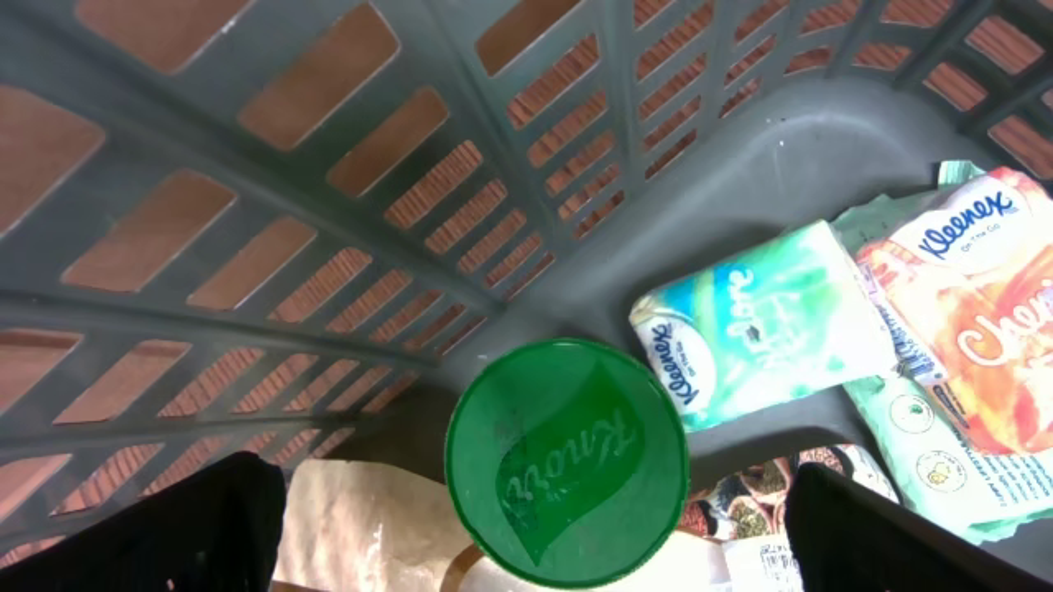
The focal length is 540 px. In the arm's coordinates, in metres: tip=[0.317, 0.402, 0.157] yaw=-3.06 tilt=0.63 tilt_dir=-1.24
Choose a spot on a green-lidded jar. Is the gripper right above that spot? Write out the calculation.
Green-lidded jar: pixel (565, 438)
Spot straight below the gripper: (558, 449)
Error right in the picture ~ 0.002 m
Error up in the picture ~ 0.003 m
Picture right, in the arm's axes = (cos(yaw), sin(yaw)) = (cos(-3.06), sin(-3.06)) = (-0.997, -0.082)
Picture up, in the arm's axes = (-sin(yaw), cos(yaw)) = (0.082, -0.997)
Move = error right * picture right + error up * picture up = 0.002 * (-0.997, -0.082) + 0.003 * (0.082, -0.997) = (-0.002, -0.003) m
Goal = tip + move = (0.317, 0.402) + (-0.002, -0.003) = (0.315, 0.399) m
Length of the move = sqrt((-0.002)**2 + (-0.003)**2) = 0.004 m
Lined up (within 0.02 m)? 0.004 < 0.02, so yes
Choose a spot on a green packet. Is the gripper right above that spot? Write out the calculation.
Green packet: pixel (759, 331)
Spot straight below the gripper: (558, 449)
Error right in the picture ~ 0.062 m
Error up in the picture ~ 0.034 m
Picture right, in the arm's axes = (cos(yaw), sin(yaw)) = (cos(-3.06), sin(-3.06)) = (-0.997, -0.082)
Picture up, in the arm's axes = (-sin(yaw), cos(yaw)) = (0.082, -0.997)
Move = error right * picture right + error up * picture up = 0.062 * (-0.997, -0.082) + 0.034 * (0.082, -0.997) = (-0.059, -0.039) m
Goal = tip + move = (0.317, 0.402) + (-0.059, -0.039) = (0.258, 0.363) m
Length of the move = sqrt((-0.059)**2 + (-0.039)**2) = 0.071 m
Lined up (within 0.02 m)? 0.071 >= 0.02, so no
